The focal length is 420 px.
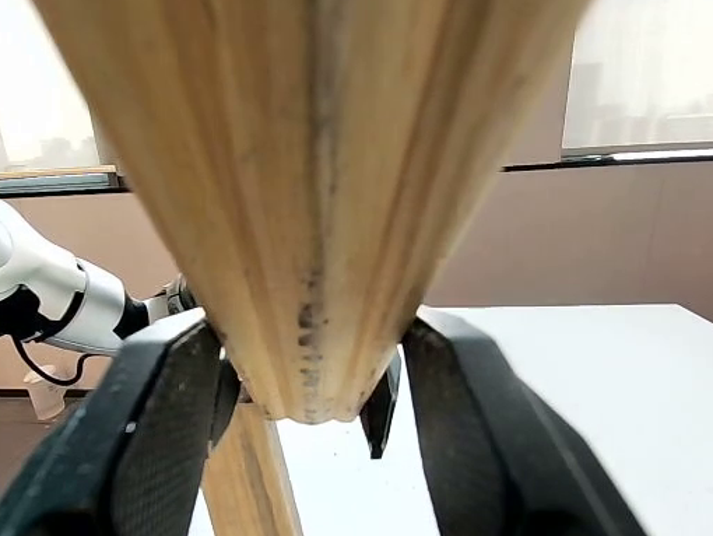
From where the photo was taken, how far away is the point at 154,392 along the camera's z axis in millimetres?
62

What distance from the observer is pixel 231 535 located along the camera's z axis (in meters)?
0.173

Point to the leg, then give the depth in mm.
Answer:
(308, 142), 47 mm

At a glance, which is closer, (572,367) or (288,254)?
(288,254)

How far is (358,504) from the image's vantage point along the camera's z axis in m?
0.390

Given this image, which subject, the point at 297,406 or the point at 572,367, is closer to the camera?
the point at 297,406

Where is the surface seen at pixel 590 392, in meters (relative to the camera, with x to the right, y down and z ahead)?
(0.294, 0.158, 0.552)

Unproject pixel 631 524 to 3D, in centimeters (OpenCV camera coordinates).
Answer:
(3.1, 2.9, 4.9)

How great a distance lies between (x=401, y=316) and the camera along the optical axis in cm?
8.0

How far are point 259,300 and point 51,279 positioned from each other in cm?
32.0

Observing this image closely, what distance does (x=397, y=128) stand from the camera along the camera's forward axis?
0.048 meters

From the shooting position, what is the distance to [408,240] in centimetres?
6.3

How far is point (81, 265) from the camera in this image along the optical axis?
1.109 ft

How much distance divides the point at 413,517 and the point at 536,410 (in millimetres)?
374

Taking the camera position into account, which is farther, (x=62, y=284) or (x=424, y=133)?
(x=62, y=284)

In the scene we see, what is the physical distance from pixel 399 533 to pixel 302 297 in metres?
0.372

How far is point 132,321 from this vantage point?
36.9 cm
